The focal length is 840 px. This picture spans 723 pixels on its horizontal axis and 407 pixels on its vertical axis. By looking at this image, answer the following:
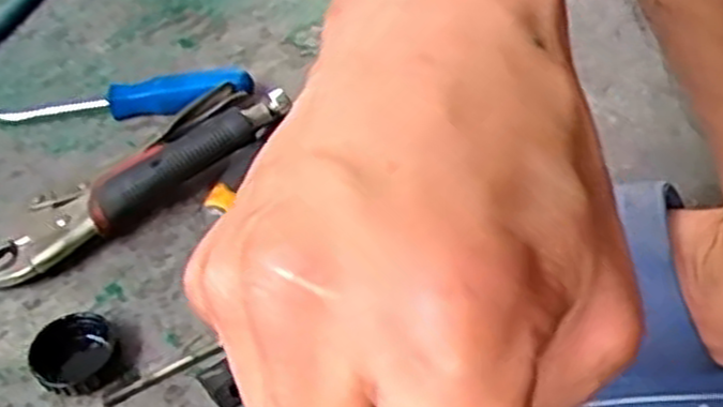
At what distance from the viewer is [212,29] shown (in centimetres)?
67.4

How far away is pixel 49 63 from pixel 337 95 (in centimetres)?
54.3

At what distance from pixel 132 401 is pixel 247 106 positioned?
0.207m

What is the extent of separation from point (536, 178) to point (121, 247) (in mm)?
411

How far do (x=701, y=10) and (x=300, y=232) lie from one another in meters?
0.149

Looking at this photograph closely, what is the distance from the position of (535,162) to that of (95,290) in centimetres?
40.3

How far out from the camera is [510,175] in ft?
0.471

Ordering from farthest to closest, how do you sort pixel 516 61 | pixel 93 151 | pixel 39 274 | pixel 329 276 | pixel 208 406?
pixel 93 151 → pixel 39 274 → pixel 208 406 → pixel 516 61 → pixel 329 276

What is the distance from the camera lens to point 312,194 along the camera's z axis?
0.150m

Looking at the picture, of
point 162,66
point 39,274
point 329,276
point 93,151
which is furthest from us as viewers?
point 162,66

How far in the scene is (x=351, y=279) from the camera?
0.438ft

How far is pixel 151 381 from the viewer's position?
450mm

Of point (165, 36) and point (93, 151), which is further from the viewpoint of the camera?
point (165, 36)

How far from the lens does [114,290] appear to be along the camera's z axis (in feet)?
1.613

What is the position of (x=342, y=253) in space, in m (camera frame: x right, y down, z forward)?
(-0.003, 0.008, 0.137)

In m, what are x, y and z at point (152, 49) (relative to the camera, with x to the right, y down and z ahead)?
(-0.162, -0.120, 0.662)

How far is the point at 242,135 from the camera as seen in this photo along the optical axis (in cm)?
54.2

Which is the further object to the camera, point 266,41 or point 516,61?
point 266,41

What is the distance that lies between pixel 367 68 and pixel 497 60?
0.026m

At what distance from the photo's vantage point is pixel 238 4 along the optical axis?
0.699m

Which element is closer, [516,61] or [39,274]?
[516,61]

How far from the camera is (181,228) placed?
53.0cm

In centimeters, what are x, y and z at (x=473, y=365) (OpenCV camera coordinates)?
(1.7, 2.4, 12.5)
